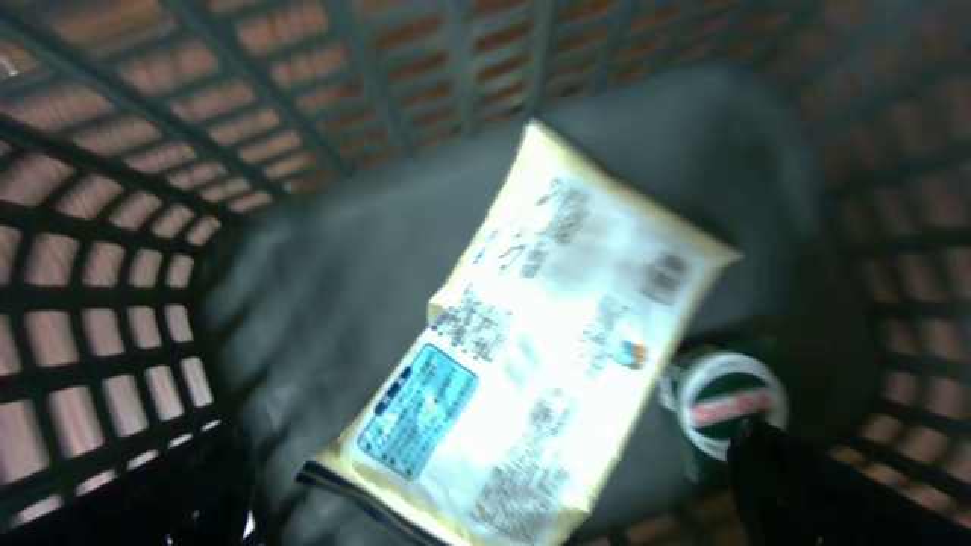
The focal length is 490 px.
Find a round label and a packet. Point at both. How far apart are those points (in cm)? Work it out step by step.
Round label: at (730, 389), depth: about 26.0 cm
Packet: at (477, 452), depth: about 24.2 cm
Difference in the image plane: about 13.7 cm
Depth difference = 26.0 - 24.2 = 1.8 cm
Total distance = sqrt(difference in the image plane^2 + depth difference^2) = sqrt(13.7^2 + 1.8^2) = 13.8 cm
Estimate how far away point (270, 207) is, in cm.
26.9
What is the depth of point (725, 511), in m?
0.252
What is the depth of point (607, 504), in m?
0.273
